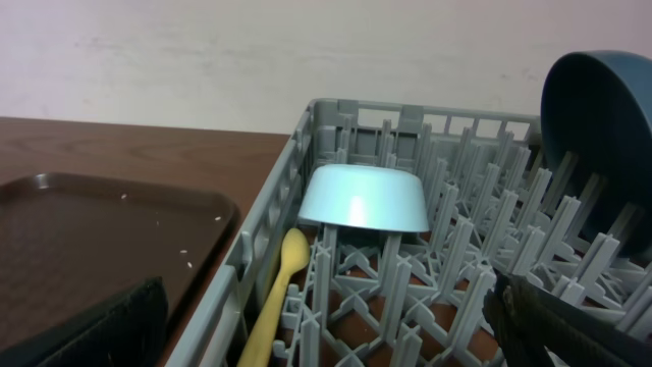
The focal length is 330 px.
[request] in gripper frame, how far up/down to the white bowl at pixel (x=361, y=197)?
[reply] Down by 4.5 centimetres
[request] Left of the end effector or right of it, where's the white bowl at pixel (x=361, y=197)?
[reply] Right
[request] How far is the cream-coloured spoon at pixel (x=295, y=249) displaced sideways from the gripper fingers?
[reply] Left by 2.6 centimetres
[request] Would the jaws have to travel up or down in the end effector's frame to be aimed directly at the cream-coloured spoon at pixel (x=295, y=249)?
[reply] Down
